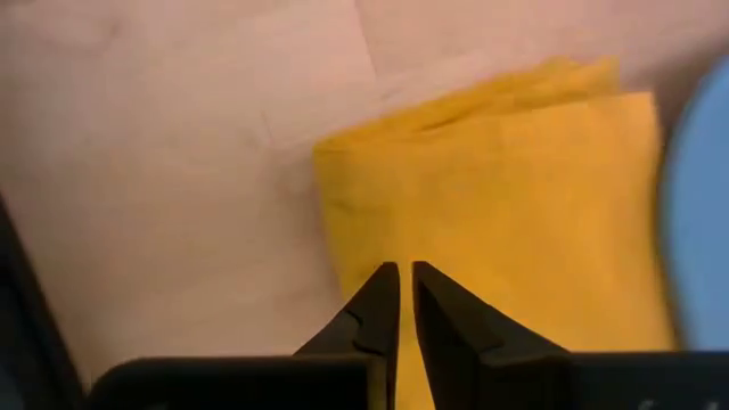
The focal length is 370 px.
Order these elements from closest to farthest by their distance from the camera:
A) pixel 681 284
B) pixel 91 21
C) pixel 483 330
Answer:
pixel 483 330, pixel 91 21, pixel 681 284

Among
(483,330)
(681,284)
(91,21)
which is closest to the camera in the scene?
(483,330)

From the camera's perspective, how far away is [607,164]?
0.422ft

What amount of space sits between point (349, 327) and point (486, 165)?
0.264 feet

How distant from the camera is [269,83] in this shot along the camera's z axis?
0.397ft

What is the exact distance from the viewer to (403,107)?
13.0cm

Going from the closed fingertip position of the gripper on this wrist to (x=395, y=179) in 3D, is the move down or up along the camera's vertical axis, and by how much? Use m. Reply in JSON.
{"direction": "up", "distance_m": 0.029}

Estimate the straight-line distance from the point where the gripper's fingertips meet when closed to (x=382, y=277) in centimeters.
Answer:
1.6

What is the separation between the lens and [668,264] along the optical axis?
0.131 m

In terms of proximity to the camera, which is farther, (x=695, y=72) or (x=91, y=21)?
(x=695, y=72)

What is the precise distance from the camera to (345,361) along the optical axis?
3.6 cm

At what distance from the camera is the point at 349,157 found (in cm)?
12.0

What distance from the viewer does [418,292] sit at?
0.095 metres

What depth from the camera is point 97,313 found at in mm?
119

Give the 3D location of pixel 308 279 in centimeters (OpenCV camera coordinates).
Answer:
(-2.1, 2.5, 12.9)

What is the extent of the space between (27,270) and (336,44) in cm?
12.2

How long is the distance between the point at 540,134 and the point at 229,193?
0.351 feet

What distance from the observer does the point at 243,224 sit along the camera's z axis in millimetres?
124

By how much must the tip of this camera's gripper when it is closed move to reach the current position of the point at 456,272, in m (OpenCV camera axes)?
(0.020, 0.003, 0.017)

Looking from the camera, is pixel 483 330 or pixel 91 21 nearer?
pixel 483 330

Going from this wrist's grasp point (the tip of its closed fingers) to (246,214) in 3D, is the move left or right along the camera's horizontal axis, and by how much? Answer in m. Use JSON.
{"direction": "left", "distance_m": 0.051}

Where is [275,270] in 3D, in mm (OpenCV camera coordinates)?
(-32, 21, 127)

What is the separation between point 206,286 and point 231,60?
0.245 ft

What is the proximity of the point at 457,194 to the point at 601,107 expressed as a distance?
5.9 cm

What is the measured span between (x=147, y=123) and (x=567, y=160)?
0.140 metres

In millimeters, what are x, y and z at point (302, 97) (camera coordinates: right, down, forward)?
(-22, -37, 123)
